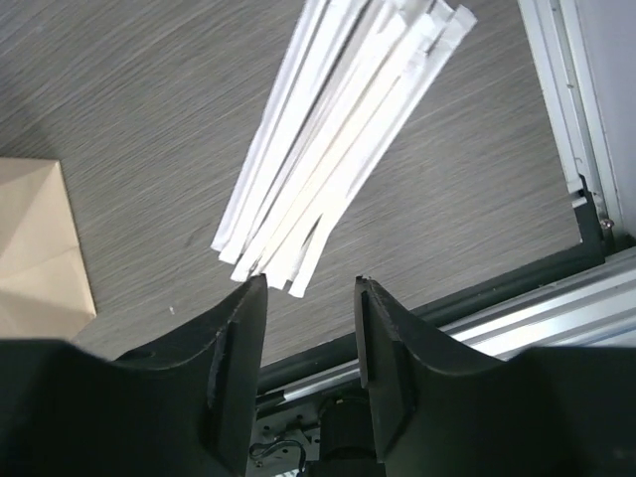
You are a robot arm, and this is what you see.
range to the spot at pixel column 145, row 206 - 324 mm
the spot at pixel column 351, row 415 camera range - 361 mm
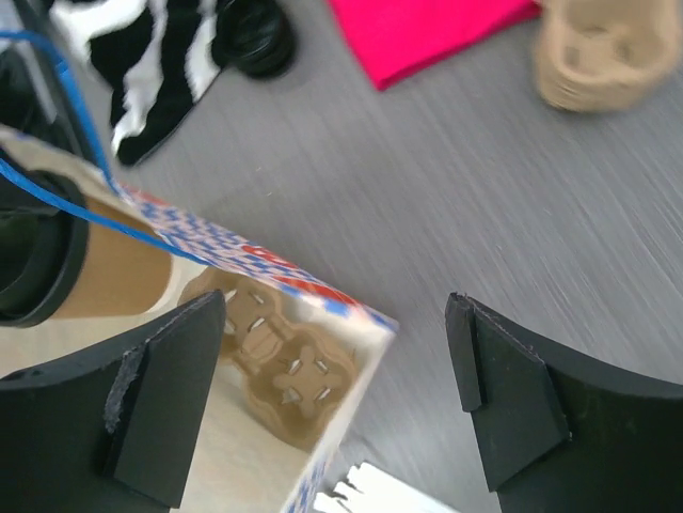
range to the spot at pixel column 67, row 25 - 454 mm
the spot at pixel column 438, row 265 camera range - 459 mm
